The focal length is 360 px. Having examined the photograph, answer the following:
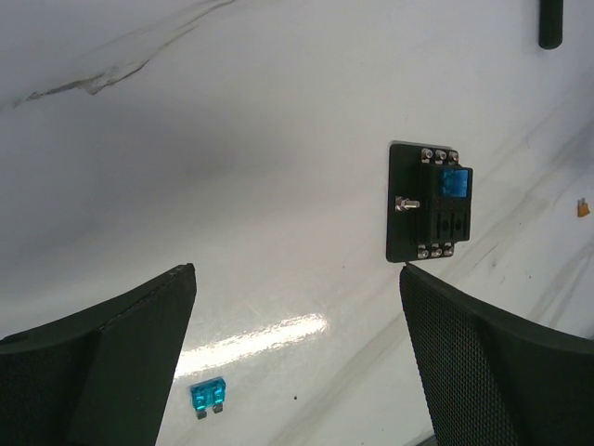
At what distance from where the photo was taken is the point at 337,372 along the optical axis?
25.1 cm

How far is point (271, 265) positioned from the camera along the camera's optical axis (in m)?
0.22

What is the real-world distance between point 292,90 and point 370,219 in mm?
101

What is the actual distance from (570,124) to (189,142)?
0.40 meters

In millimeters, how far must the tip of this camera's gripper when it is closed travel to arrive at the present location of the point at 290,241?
75

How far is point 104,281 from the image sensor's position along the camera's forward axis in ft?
0.57

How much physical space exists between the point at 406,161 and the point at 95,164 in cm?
19.9

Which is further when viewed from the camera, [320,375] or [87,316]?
[320,375]

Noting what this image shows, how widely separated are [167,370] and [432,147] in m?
0.24

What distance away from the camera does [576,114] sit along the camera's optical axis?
1.277 feet

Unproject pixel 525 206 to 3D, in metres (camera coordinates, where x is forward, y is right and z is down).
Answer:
(0.353, 0.225, -0.018)

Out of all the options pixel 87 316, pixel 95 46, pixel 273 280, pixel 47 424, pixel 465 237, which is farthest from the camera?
pixel 465 237

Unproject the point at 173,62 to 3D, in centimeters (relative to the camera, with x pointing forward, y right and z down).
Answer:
(18.2, -6.2, -8.2)

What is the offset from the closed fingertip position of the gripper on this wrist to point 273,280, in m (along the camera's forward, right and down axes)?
(0.071, -0.008, 0.016)

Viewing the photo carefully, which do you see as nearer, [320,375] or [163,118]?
[163,118]

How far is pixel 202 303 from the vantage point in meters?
0.20

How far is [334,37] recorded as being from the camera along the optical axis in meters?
0.23

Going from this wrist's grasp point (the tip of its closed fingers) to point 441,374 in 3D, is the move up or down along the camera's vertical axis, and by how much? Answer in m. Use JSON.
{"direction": "down", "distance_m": 0.027}

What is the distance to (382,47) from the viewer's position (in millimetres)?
248

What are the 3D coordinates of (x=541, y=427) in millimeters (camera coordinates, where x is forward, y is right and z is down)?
(65, 44, 37)

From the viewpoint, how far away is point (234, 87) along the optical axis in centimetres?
19.9

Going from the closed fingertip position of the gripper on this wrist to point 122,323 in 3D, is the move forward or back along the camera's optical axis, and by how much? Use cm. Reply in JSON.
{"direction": "back", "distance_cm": 5.9}

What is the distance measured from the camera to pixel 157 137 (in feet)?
0.59

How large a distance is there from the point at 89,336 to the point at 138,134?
12.5 centimetres

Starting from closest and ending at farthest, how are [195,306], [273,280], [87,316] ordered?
[87,316] → [195,306] → [273,280]

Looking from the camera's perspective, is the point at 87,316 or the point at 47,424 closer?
the point at 47,424

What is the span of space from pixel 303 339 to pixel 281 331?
1.8cm
